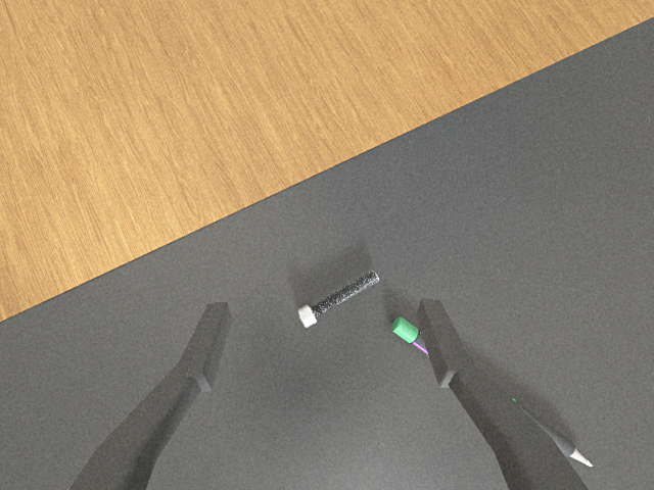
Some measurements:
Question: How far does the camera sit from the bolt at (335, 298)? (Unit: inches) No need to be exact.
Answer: I'd estimate 7 inches.

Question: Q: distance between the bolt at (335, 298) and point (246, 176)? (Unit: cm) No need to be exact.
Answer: Roughly 103 centimeters in a straight line.

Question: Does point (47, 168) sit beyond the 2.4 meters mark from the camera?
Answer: No.

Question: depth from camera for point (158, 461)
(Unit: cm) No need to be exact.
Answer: 15 centimeters from the camera.

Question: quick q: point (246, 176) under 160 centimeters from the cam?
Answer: Yes.

